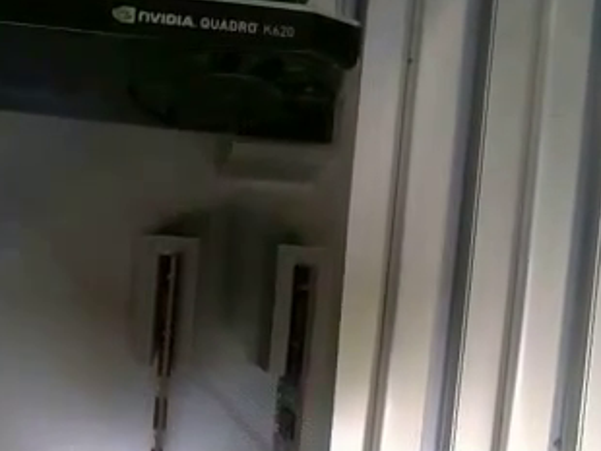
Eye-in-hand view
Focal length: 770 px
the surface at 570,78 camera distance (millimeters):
252
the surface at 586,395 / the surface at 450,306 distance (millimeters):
51
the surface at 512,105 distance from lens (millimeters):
248
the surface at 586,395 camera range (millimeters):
247
